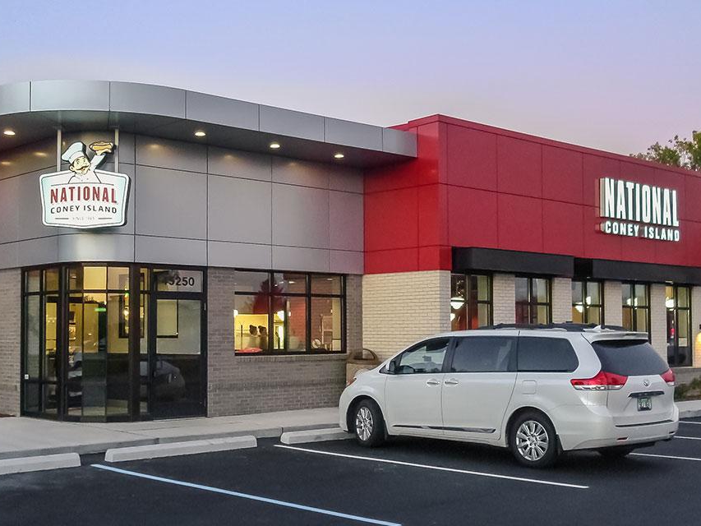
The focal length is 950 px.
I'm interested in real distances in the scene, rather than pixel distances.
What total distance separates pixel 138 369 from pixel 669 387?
9152mm

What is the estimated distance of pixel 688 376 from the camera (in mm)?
25810

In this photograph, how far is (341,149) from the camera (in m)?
18.9

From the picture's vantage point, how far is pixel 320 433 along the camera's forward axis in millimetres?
15188

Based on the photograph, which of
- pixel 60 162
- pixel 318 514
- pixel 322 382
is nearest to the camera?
pixel 318 514

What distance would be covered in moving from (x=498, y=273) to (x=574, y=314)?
3312 mm

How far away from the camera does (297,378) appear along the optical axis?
19400mm

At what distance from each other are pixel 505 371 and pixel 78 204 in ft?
26.5

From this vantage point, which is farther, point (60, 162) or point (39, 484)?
point (60, 162)

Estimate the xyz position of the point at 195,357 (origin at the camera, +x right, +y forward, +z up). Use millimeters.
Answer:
(-2920, 17878, -1769)

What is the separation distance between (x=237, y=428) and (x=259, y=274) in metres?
4.21

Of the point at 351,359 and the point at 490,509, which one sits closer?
the point at 490,509

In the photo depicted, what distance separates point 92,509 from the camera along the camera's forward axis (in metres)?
9.70

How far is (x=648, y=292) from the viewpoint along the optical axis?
25.3 meters

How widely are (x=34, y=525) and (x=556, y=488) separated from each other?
570cm

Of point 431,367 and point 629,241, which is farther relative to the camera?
point 629,241

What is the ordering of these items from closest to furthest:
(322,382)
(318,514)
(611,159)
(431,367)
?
(318,514) < (431,367) < (322,382) < (611,159)

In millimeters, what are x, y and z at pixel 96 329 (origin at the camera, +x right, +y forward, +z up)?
(-4540, 16958, -1198)

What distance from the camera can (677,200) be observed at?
25.7m

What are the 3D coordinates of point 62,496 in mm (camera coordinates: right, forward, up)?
(-3176, 10431, -2565)

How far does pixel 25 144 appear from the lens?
18.0 meters

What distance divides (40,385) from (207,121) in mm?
5900

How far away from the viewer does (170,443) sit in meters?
14.6
